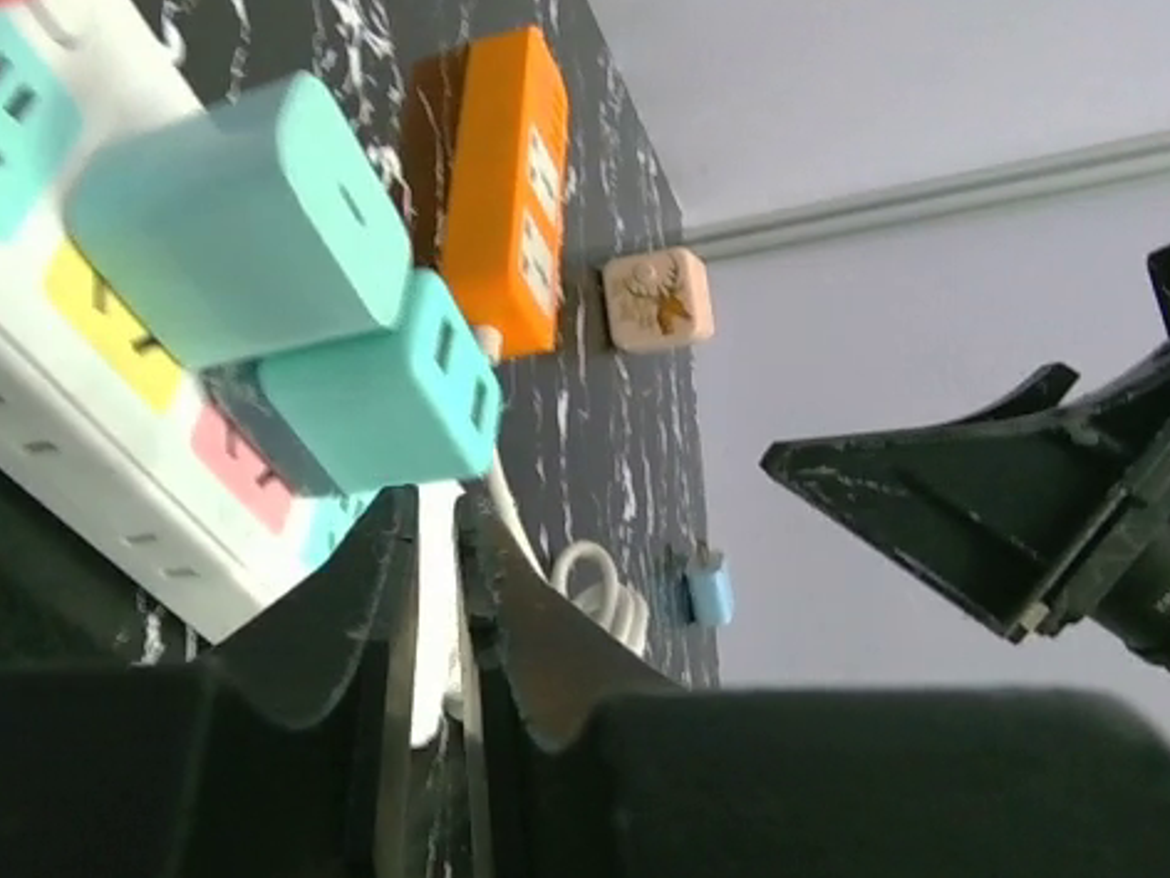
The distance between the camera and the teal block at column 241, row 221 comes out to 15.0 centimetres.
The teal block at column 241, row 221 is approximately 5.0 centimetres in width.
